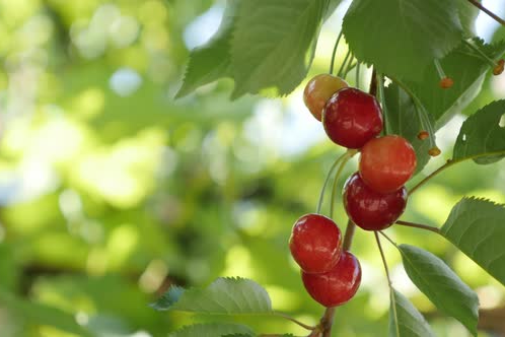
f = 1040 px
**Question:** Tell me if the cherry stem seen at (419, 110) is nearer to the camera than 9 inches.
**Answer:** no

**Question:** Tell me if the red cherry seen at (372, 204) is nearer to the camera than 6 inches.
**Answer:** no

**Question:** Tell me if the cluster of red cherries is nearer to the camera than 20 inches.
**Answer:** yes

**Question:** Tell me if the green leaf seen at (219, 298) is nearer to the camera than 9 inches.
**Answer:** no

